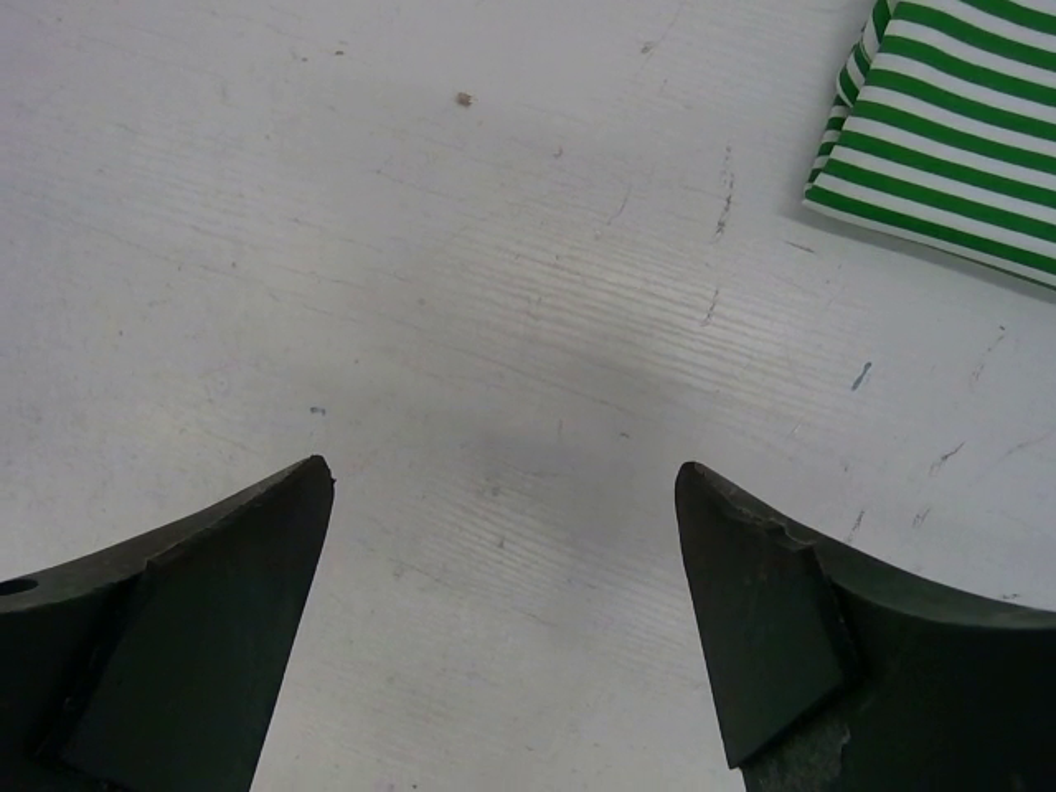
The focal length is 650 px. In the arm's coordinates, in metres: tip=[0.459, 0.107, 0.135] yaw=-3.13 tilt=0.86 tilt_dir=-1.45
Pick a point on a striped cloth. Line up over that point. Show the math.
Striped cloth: at (936, 155)
Spot straight below the gripper: (549, 437)
Offset right in the picture ~ 0.130 m
Offset up in the picture ~ 0.097 m
Picture right, in the arm's axes = (cos(yaw), sin(yaw)) = (cos(-3.13), sin(-3.13)) = (-1.000, -0.012)
Picture up, in the arm's axes = (-sin(yaw), cos(yaw)) = (0.012, -1.000)
Move = offset right * picture right + offset up * picture up = 0.130 * (-1.000, -0.012) + 0.097 * (0.012, -1.000) = (-0.129, -0.099) m
Goal = tip + move = (0.459, 0.107) + (-0.129, -0.099) = (0.330, 0.008) m
Distance to move = sqrt((-0.129)**2 + (-0.099)**2) = 0.163 m
Already lined up (within 0.02 m)? 0.163 >= 0.02, so no
